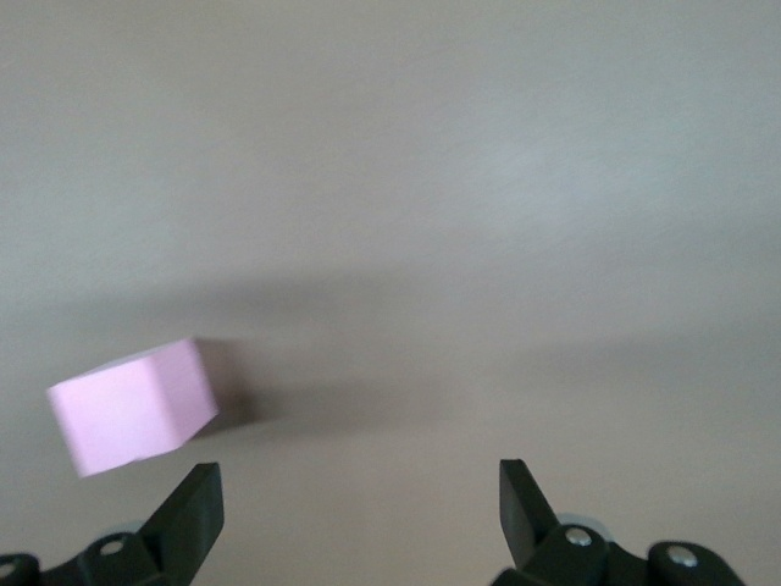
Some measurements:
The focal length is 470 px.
Measured against the claw, the pink block lies left.
The axial distance from the jaws to the pink block is 4.6 in.
